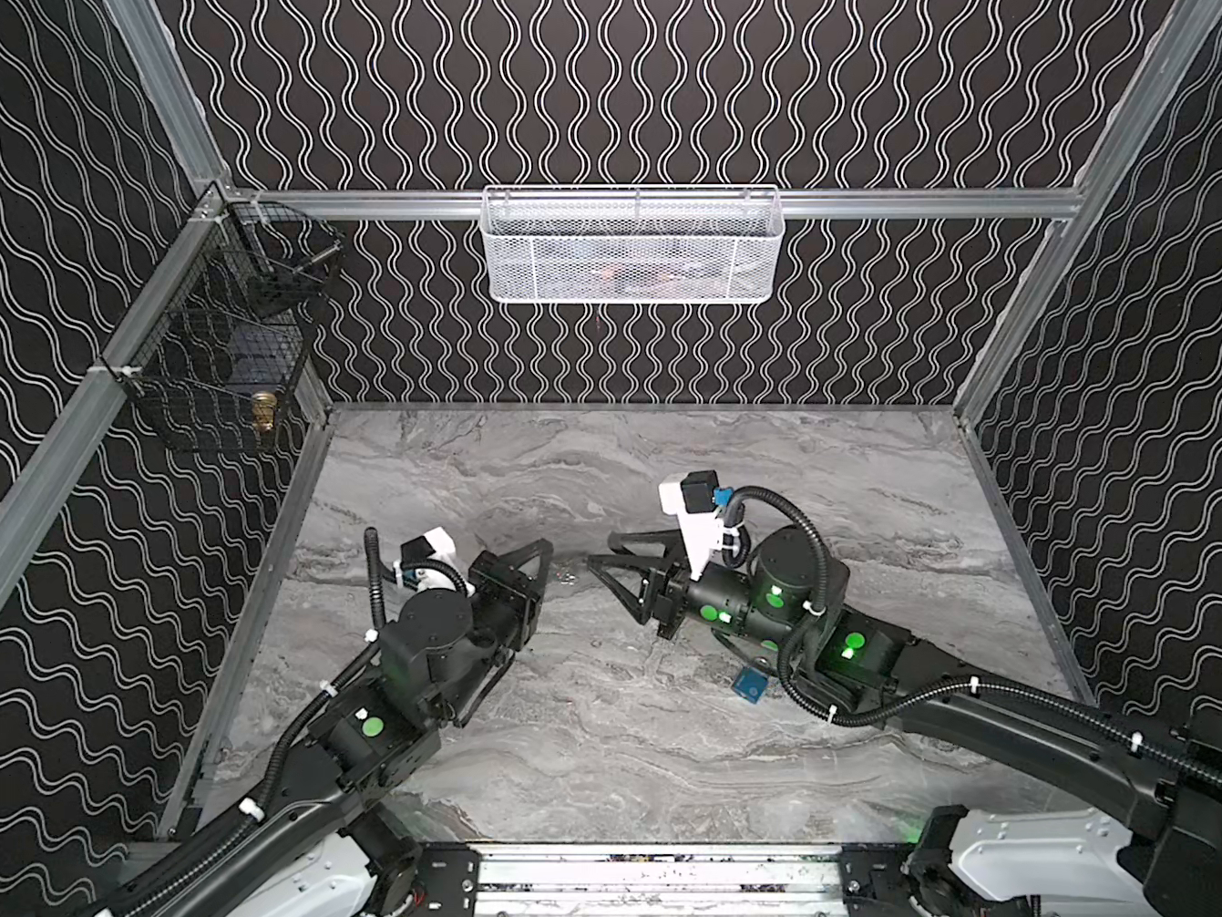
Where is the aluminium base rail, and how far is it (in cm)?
(466, 889), 75.4 cm
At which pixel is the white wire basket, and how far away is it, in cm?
(628, 245), 61.5 cm
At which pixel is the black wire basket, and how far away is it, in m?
(217, 363), 0.943 m
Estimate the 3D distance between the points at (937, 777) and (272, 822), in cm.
74.7
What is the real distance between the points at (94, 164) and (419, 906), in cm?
86.8
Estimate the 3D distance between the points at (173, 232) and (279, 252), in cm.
16.4
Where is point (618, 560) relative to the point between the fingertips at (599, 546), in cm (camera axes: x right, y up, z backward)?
1.8, -0.8, 4.1
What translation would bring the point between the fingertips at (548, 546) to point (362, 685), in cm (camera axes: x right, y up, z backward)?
-14.3, -10.2, 15.0
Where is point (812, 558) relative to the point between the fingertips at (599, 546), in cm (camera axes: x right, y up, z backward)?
15.4, 1.0, 18.3
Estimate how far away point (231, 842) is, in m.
0.47
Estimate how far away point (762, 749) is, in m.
0.85
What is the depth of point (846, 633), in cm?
57.8
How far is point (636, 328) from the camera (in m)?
1.14
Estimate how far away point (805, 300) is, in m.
1.10
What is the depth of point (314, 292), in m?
0.89
